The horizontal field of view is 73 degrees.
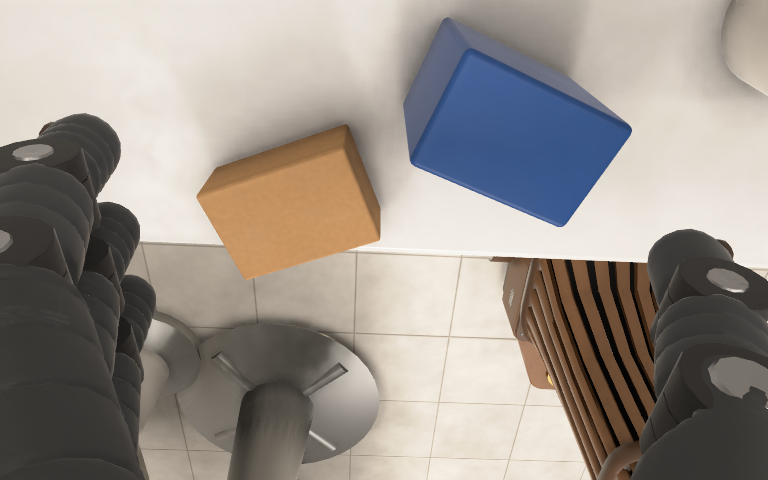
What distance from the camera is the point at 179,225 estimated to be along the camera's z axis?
50.1cm

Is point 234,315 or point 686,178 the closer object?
point 686,178

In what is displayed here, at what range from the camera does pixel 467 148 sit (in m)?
0.325

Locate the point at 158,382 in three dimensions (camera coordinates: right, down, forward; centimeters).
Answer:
(-70.7, 44.6, 161.6)

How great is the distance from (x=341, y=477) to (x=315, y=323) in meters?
0.825

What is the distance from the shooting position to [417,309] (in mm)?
1676

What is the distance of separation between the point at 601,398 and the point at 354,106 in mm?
829

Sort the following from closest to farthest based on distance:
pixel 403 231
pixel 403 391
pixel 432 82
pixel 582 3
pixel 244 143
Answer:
pixel 432 82, pixel 582 3, pixel 244 143, pixel 403 231, pixel 403 391

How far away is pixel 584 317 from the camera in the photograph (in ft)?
3.750

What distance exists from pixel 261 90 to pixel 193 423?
1782 mm

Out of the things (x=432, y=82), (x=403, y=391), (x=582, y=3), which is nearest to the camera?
(x=432, y=82)

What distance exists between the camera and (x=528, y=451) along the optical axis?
204.9 cm

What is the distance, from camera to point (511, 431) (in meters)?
1.987

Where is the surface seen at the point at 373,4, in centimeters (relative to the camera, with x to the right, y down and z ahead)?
(-0.8, -18.3, 40.1)

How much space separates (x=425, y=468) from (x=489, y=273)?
0.978 metres

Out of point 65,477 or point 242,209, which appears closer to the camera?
point 65,477

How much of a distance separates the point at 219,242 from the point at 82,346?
47.1 centimetres

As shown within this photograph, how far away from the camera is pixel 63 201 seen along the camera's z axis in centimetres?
8.7

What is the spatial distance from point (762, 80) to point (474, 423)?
70.25 inches

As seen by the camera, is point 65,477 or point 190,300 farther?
point 190,300

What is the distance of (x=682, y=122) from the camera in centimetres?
45.0

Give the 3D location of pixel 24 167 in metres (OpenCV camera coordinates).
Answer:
(-0.063, -0.013, 0.091)

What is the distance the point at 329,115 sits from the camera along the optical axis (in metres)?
0.446
